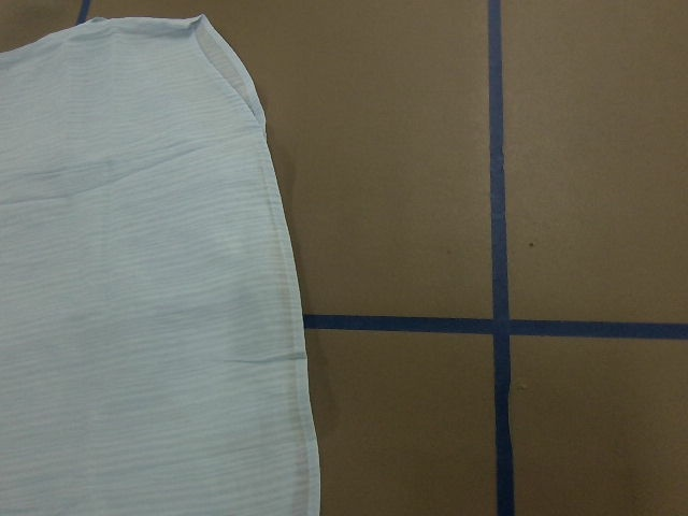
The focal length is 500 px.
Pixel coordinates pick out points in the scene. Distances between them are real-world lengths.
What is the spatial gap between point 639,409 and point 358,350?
0.564ft

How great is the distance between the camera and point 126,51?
0.474 m

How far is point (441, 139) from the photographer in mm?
378

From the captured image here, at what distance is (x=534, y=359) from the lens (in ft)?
1.025

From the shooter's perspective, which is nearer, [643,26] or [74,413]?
[74,413]

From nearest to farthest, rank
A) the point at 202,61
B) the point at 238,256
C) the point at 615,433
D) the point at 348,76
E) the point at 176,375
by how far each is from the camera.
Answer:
1. the point at 615,433
2. the point at 176,375
3. the point at 238,256
4. the point at 348,76
5. the point at 202,61

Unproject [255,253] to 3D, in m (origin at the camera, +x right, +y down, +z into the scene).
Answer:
(-0.068, -0.002, 0.374)

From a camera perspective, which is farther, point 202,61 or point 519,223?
point 202,61

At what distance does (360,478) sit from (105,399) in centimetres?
18.9

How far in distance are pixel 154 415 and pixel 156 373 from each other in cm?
2.9

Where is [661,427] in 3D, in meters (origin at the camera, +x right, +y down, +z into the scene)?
(0.183, 0.099, 0.287)

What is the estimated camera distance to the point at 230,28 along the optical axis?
458 mm

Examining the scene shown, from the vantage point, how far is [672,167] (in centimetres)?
33.7

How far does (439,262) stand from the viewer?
0.345 metres

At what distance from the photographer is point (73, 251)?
1.326ft

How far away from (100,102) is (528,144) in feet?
1.234

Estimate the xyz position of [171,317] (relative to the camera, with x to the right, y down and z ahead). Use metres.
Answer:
(-0.128, 0.045, 0.367)

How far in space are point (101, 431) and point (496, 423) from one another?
0.873 feet

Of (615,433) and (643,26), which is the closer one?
(615,433)

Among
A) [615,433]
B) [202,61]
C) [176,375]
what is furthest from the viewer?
[202,61]

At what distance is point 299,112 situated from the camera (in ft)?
1.351

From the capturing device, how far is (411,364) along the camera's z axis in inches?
12.82

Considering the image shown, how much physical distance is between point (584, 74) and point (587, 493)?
11.41 inches
